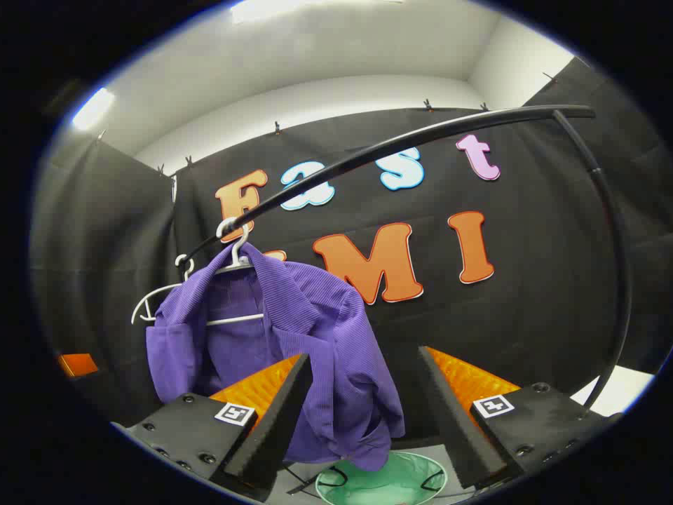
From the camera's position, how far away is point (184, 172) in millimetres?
1000

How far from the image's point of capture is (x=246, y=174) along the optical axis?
0.961 m

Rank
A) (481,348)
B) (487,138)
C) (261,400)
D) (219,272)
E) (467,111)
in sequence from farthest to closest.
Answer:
1. (467,111)
2. (487,138)
3. (481,348)
4. (219,272)
5. (261,400)

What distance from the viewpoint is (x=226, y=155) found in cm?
99.9

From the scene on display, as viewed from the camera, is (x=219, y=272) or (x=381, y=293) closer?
(x=219, y=272)

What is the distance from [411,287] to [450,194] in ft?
1.494

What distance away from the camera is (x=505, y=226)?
2.418 feet

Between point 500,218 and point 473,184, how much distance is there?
204 mm

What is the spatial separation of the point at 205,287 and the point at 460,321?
83.7 centimetres

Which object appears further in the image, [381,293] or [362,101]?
[362,101]

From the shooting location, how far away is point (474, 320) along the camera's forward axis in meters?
0.718

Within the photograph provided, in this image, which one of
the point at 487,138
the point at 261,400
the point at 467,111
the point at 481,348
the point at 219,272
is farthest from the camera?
the point at 467,111

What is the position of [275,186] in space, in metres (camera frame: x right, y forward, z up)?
(-0.273, 0.923, 0.324)

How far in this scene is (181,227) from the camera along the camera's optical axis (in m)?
0.953

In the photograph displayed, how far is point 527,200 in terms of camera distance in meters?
0.725

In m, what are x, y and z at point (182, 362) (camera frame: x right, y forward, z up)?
(-0.255, 0.254, -0.195)

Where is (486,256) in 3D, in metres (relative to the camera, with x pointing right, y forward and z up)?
(0.587, 0.740, -0.013)

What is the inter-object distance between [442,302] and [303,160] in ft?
2.939

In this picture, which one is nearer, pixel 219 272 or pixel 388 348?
pixel 219 272

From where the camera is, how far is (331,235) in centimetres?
82.6

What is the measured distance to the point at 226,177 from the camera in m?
0.969

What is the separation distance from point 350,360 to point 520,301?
832 millimetres

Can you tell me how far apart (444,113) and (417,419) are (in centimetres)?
177.5
